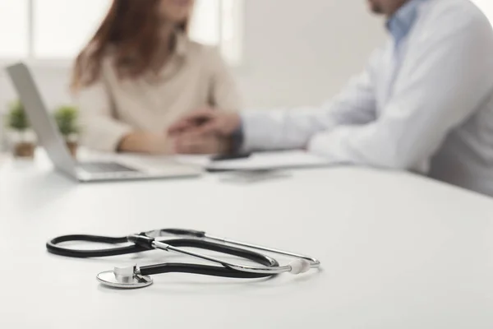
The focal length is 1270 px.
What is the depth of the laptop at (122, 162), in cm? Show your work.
Endpoints: (6, 67), (190, 177)
Actual span ≈ 34.0 cm
Span in the image = √((190 − 6)² + (177 − 67)²) = 214 px
Depth = focal length × actual span ÷ span in the image = 1270 × 34.0 ÷ 214 = 201.8 cm
